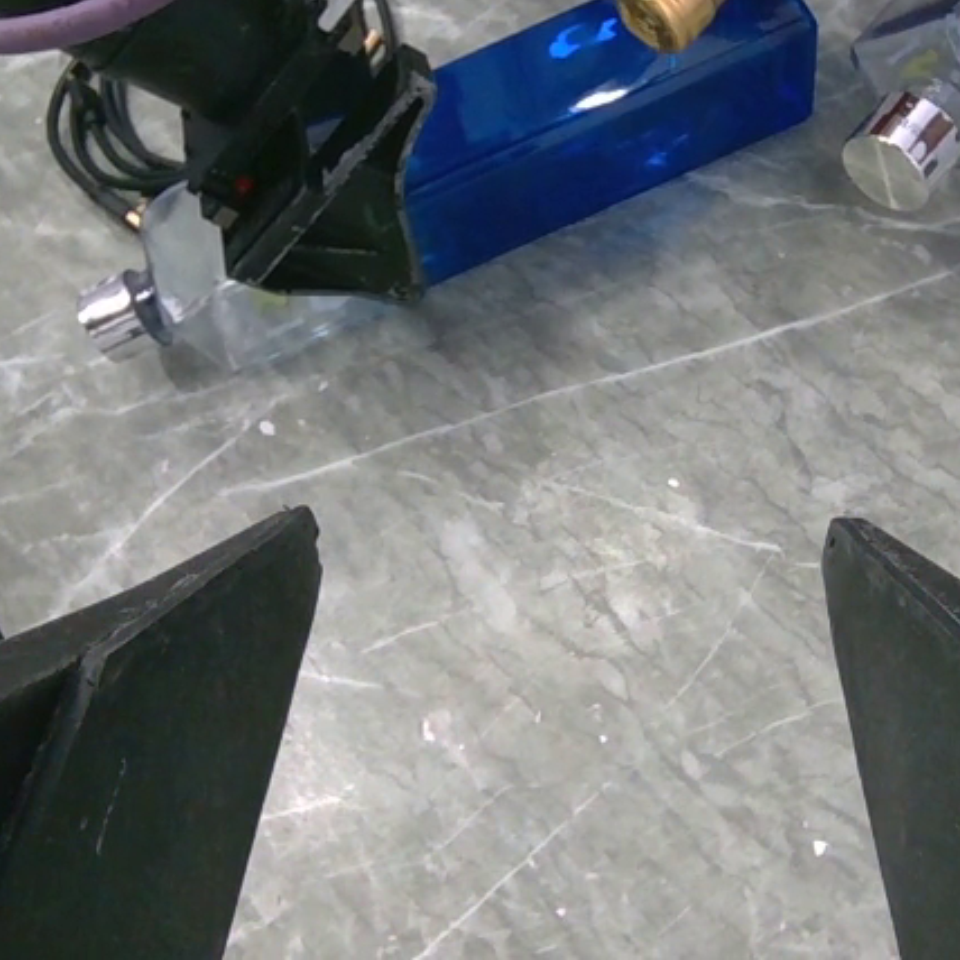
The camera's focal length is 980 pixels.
1. If the silver cap near (905,151)'s image x-coordinate (increasing rightward) were mistakenly reported using the blue bottle near (575,117)'s, would the value be too large or too small?
too small
2. In 'from the camera, the blue bottle near (575,117) is on the ___ of the silver cap near (905,151)', which option is incorrect, right or left?
right
